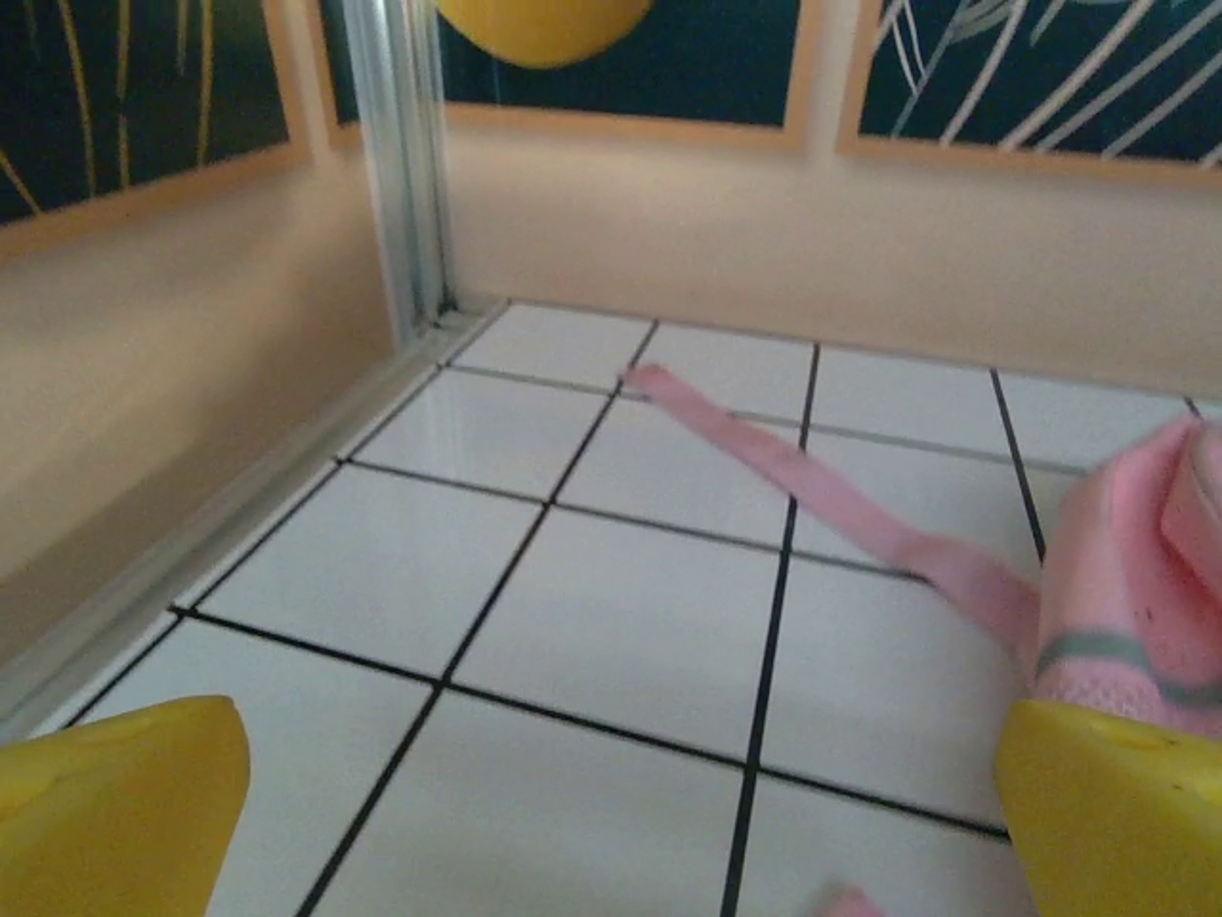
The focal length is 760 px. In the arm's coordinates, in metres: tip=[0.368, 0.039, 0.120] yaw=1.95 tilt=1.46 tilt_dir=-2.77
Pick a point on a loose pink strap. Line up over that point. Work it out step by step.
Loose pink strap: pixel (802, 478)
Where the gripper would land: below the picture
Gap right in the picture ≈ 0.089 m
Gap up in the picture ≈ 0.223 m
Picture right, in the arm's axes = (cos(yaw), sin(yaw)) = (cos(1.95), sin(1.95)) = (-0.370, 0.929)
Picture up, in the arm's axes = (-sin(yaw), cos(yaw)) = (-0.929, -0.370)
Move = gap right × picture right + gap up × picture up = 0.089 × (-0.370, 0.929) + 0.223 × (-0.929, -0.370) = (-0.240, 0.000) m
Target = tip + move = (0.368, 0.039) + (-0.240, 0.000) = (0.128, 0.039) m
Distance to move = √((-0.240)² + 0.000²) = 0.240 m
Lined up before the move (within 0.02 m)? 0.240 ≥ 0.02, so no
